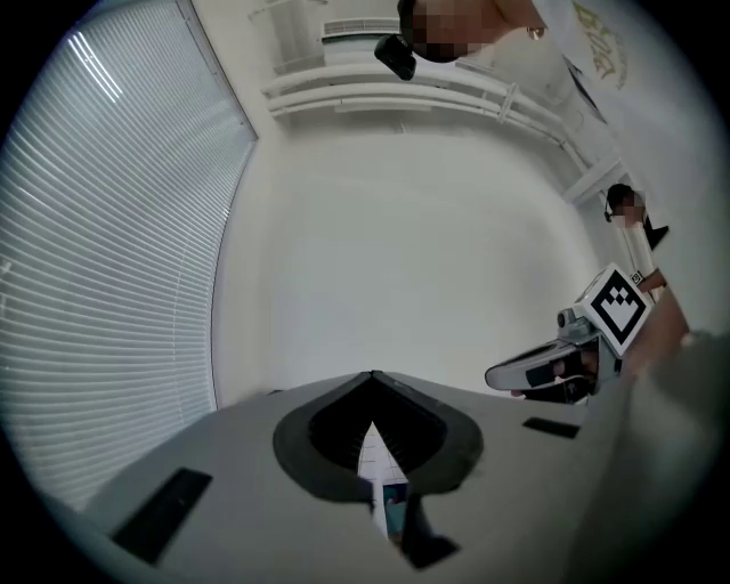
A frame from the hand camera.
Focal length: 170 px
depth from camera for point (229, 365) approximately 60.2cm
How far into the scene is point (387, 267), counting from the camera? approximately 87.6cm
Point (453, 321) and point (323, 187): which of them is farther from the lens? point (323, 187)
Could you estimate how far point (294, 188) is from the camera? approximately 102.6cm
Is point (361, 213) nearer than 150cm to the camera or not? yep
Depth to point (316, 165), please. approximately 106.9cm
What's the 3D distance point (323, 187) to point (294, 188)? approximately 20.7cm
